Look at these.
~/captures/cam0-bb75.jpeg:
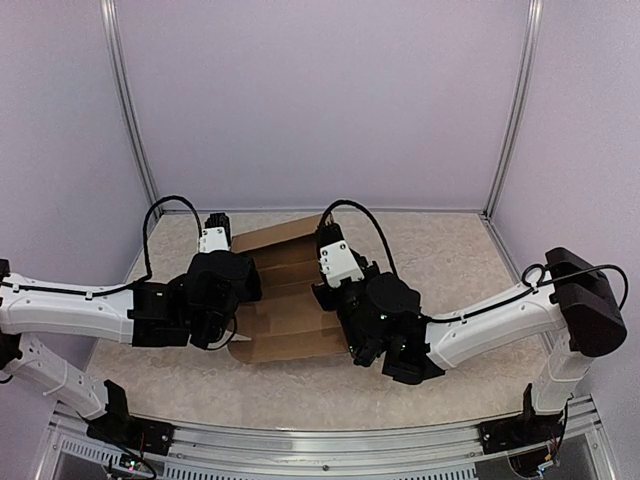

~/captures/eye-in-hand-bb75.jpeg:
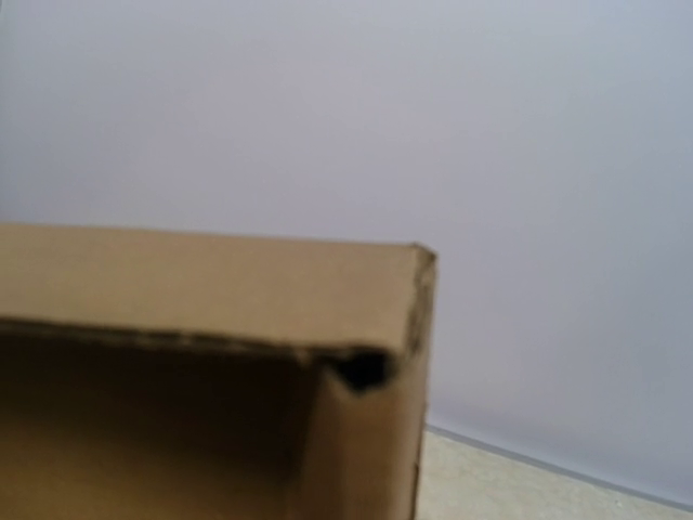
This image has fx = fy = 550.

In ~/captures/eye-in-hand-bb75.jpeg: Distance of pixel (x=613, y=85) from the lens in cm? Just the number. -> 51.1
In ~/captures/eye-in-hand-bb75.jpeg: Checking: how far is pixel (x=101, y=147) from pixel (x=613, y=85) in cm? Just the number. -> 58.9
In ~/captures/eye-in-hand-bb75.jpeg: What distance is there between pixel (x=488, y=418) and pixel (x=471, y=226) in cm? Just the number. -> 23.7
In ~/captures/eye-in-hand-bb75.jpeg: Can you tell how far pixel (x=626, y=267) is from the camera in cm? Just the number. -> 55.8
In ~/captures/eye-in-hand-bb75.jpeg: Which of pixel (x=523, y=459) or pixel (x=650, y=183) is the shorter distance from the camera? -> pixel (x=650, y=183)
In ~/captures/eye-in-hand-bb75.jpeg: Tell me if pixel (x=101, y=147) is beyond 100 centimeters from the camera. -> no
